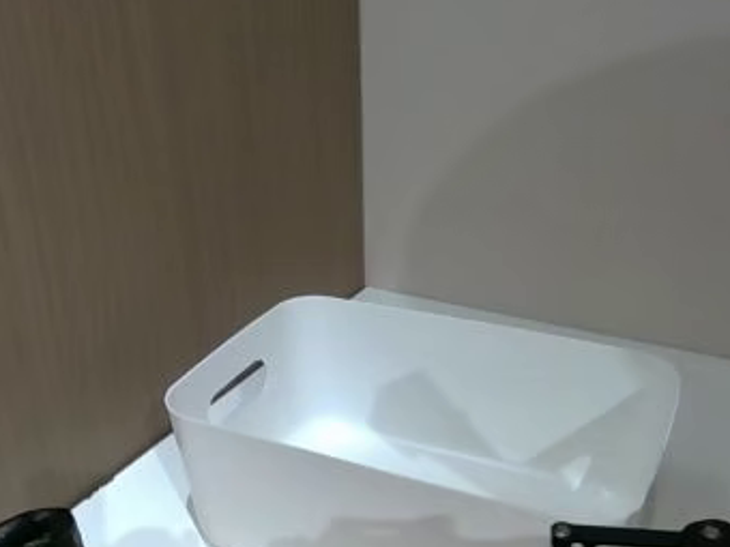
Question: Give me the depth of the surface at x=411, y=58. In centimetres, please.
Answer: approx. 85.8 cm

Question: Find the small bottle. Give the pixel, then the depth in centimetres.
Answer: no small bottle in this image

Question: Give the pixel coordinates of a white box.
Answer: x=320, y=483

